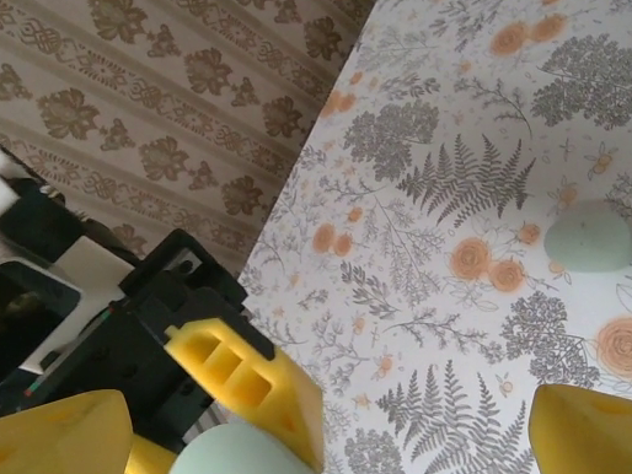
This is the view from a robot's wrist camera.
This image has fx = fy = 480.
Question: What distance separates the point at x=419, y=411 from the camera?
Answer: 424 millimetres

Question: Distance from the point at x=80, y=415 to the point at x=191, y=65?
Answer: 671 millimetres

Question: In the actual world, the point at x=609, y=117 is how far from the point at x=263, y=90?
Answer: 499 millimetres

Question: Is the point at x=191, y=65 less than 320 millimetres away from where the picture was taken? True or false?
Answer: False

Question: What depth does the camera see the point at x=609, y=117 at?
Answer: 382 millimetres

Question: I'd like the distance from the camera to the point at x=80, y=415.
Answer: 79 millimetres

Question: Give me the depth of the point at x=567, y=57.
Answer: 431 millimetres

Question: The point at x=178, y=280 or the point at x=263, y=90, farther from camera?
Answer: The point at x=263, y=90

